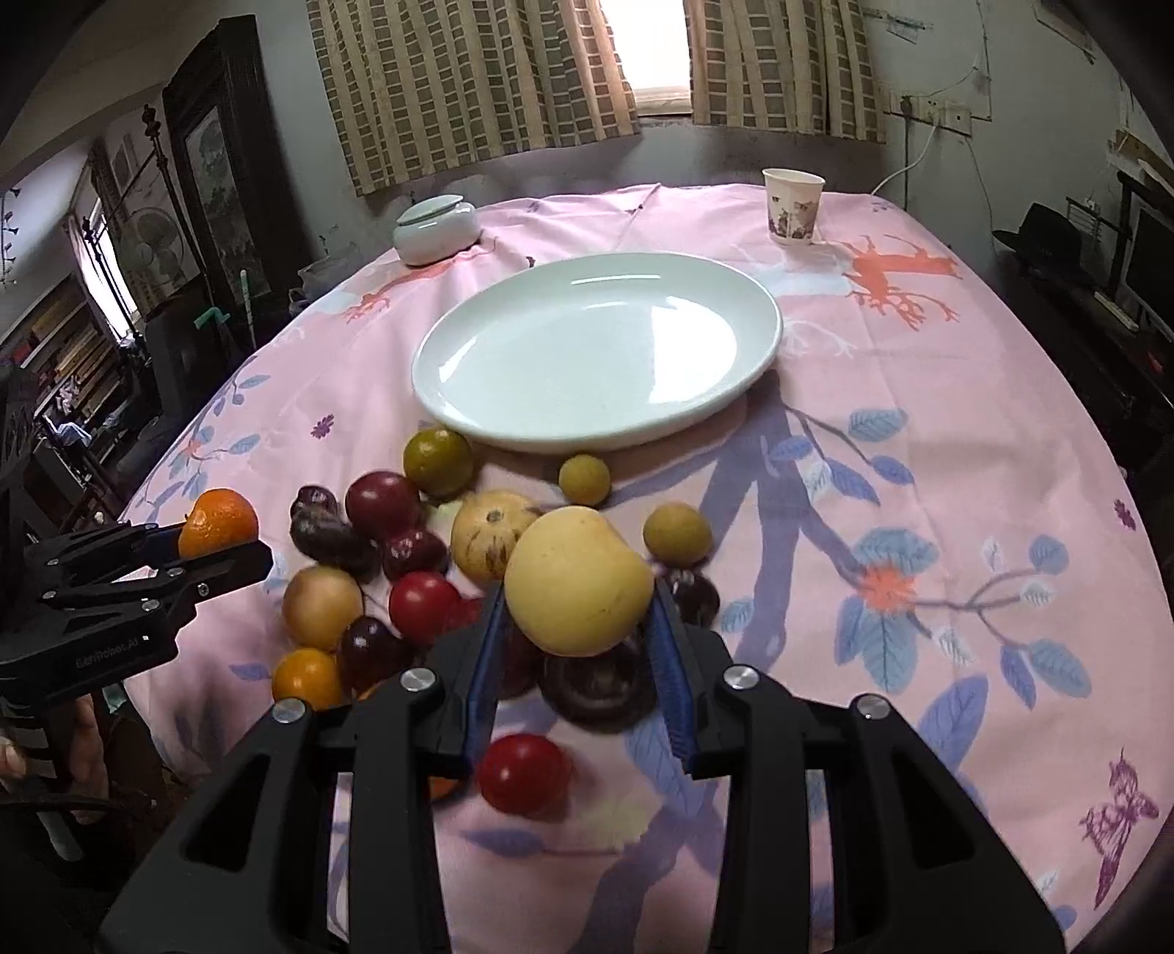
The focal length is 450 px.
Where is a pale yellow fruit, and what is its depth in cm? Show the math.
Pixel: (578, 580)
Opposite edges: (524, 632), (622, 538)
Apparent span = sqrt((622 - 524)^2 + (632 - 538)^2) = 136 px
Actual span ≈ 3.3 cm
Distance from the camera = focal length * actual span / apparent span = 450 * 3.3 / 136 = 10.9 cm
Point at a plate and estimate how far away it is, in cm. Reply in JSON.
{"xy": [514, 434], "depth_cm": 21.9}
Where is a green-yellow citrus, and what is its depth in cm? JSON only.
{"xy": [439, 463], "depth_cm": 22.9}
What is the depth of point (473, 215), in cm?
59.3
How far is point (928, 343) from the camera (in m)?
0.255
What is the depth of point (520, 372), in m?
0.312
